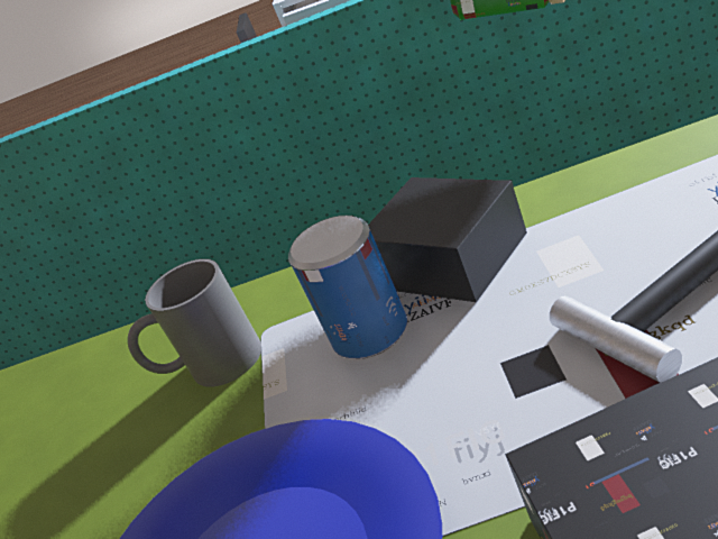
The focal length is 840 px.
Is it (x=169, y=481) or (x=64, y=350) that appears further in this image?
(x=64, y=350)

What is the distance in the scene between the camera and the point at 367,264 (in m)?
0.700

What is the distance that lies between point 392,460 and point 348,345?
145 mm

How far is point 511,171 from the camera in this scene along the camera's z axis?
1.201 m

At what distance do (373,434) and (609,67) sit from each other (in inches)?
27.89

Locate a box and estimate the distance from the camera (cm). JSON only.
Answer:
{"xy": [448, 235], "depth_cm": 74.0}

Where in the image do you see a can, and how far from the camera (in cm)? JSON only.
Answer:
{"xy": [348, 286], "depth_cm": 69.7}

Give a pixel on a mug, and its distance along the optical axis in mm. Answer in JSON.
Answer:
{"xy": [199, 325], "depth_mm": 754}

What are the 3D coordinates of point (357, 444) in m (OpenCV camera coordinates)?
(-0.001, 0.133, 0.641)

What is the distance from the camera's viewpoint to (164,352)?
34.45 inches

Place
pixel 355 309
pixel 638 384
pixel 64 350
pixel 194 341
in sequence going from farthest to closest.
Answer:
pixel 64 350 > pixel 194 341 > pixel 355 309 > pixel 638 384

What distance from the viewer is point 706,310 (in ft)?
2.105

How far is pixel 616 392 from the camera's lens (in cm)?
60.9

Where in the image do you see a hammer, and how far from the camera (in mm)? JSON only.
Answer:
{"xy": [693, 272], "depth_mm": 649}

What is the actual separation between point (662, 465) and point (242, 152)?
81.1 centimetres

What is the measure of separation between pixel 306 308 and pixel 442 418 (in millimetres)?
239

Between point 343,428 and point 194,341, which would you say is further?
point 194,341

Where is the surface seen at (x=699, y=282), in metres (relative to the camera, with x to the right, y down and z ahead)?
(0.267, 0.010, 0.652)

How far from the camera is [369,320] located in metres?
0.719

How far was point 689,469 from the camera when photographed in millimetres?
458

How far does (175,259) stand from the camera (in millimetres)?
1242
